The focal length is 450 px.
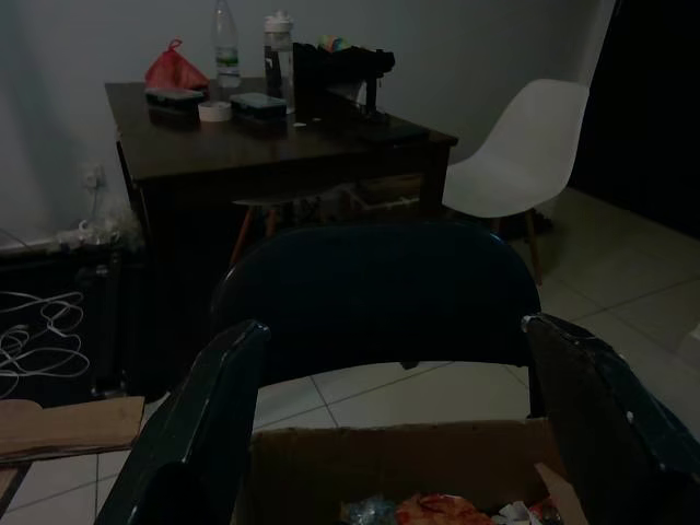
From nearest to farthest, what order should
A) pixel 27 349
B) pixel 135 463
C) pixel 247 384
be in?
pixel 135 463
pixel 247 384
pixel 27 349

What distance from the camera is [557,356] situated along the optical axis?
3.68 inches

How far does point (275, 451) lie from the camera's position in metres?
0.48

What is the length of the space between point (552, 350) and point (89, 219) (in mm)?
1857

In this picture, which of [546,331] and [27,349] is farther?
[27,349]

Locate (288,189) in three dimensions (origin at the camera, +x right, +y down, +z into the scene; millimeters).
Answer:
(-130, -147, 879)

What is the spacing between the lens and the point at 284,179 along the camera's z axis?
0.86 meters

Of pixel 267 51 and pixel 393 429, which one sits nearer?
pixel 393 429

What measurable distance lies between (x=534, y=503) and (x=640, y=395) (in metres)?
0.54

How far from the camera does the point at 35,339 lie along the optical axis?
4.415 ft

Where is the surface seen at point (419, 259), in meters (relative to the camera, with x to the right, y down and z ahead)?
(0.080, -0.006, 0.553)

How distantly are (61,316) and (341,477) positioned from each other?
4.315ft

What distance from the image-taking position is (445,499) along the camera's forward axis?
483 millimetres

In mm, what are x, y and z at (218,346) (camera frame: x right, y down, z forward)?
(-27, 16, 88)

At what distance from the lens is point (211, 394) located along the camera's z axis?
7.4 cm

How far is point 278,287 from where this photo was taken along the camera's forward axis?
521 mm

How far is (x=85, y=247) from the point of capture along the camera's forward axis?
1567mm

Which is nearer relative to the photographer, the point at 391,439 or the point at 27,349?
the point at 391,439

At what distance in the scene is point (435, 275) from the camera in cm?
55.8

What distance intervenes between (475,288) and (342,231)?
0.18 meters

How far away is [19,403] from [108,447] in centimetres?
8.6

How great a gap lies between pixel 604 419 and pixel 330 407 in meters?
1.20

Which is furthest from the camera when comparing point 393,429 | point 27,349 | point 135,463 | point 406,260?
point 27,349
